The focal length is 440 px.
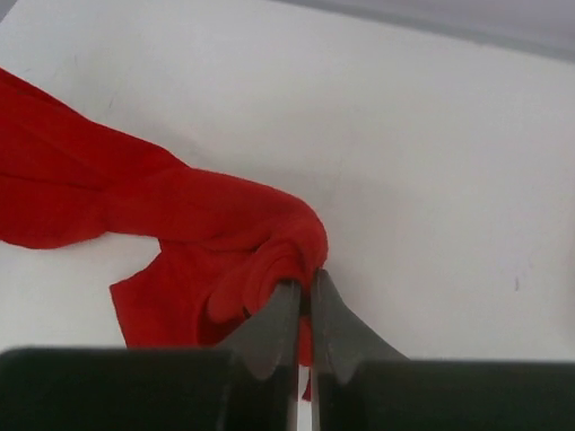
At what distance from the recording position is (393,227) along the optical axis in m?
0.475

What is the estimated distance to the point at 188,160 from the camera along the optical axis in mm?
552

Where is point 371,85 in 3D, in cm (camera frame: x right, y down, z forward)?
(10.5, -16.3, 55.0)

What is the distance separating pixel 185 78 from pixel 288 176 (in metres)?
0.212

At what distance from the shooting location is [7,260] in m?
0.541

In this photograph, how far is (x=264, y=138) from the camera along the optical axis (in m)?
0.546

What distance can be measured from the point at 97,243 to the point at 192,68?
26.4cm

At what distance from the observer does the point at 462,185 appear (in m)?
0.480

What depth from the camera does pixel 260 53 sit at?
23.55 inches

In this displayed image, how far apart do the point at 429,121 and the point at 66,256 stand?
0.459m

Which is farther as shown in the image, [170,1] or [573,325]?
[170,1]

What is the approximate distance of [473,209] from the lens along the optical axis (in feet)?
1.535

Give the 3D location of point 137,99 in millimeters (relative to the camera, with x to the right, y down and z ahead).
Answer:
(-201, -155, 602)

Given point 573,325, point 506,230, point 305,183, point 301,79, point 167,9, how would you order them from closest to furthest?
point 573,325 < point 506,230 < point 305,183 < point 301,79 < point 167,9

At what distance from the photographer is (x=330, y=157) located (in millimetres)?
521

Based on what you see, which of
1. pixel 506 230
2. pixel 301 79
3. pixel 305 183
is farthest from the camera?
pixel 301 79

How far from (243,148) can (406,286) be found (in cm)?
25.4

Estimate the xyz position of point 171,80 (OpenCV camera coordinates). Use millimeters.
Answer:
(-156, -182, 605)

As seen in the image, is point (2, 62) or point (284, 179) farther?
point (2, 62)

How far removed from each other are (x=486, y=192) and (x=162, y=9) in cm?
52.3

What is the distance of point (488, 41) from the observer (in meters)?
0.548

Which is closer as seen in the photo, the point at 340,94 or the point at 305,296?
the point at 305,296

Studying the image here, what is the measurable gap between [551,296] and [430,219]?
0.140 meters
